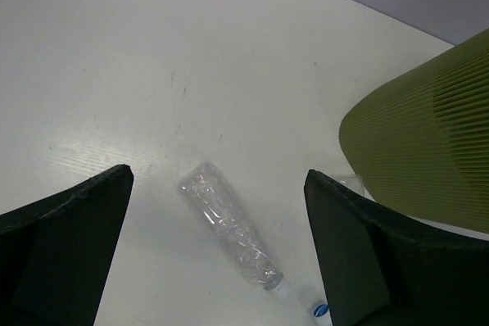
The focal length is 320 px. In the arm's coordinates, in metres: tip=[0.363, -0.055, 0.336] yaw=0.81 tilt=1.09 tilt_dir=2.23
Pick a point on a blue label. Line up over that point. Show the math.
Blue label: pixel (320, 310)
Spot straight below the gripper: (164, 189)
Gap right in the image ~ 0.238 m
Gap up in the image ~ -0.178 m
Image right, in the arm's axes = (cos(yaw), sin(yaw)) = (cos(0.81), sin(0.81)) = (0.689, 0.724)
Image up, in the arm's axes = (-sin(yaw), cos(yaw)) = (-0.724, 0.689)
Move = gap right * image right + gap up * image up = 0.238 * (0.689, 0.724) + (-0.178) * (-0.724, 0.689) = (0.293, 0.050) m
New position = tip + move = (0.363, -0.055) + (0.293, 0.050) = (0.656, -0.005) m
Length of the move = sqrt(0.293**2 + 0.050**2) = 0.297 m
Lined up before moving (within 0.02 m)? 0.297 >= 0.02, so no
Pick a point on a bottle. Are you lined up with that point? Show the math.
Bottle: pixel (206, 189)
Spot straight below the gripper: (164, 189)
Gap right in the image ~ 0.059 m
Gap up in the image ~ 0.001 m
Image right, in the arm's axes = (cos(yaw), sin(yaw)) = (cos(0.81), sin(0.81)) = (0.689, 0.724)
Image up, in the arm's axes = (-sin(yaw), cos(yaw)) = (-0.724, 0.689)
Move = gap right * image right + gap up * image up = 0.059 * (0.689, 0.724) + 0.001 * (-0.724, 0.689) = (0.040, 0.043) m
New position = tip + move = (0.363, -0.055) + (0.040, 0.043) = (0.403, -0.012) m
Length of the move = sqrt(0.040**2 + 0.043**2) = 0.059 m
Lined up (within 0.02 m)? 0.059 >= 0.02, so no
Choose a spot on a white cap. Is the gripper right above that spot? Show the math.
White cap: pixel (280, 292)
Spot straight below the gripper: (164, 189)
Gap right in the image ~ 0.174 m
Gap up in the image ~ -0.148 m
Image right, in the arm's axes = (cos(yaw), sin(yaw)) = (cos(0.81), sin(0.81)) = (0.689, 0.724)
Image up, in the arm's axes = (-sin(yaw), cos(yaw)) = (-0.724, 0.689)
Move = gap right * image right + gap up * image up = 0.174 * (0.689, 0.724) + (-0.148) * (-0.724, 0.689) = (0.227, 0.024) m
New position = tip + move = (0.363, -0.055) + (0.227, 0.024) = (0.590, -0.031) m
Length of the move = sqrt(0.227**2 + 0.024**2) = 0.228 m
Lined up (within 0.02 m)? 0.228 >= 0.02, so no
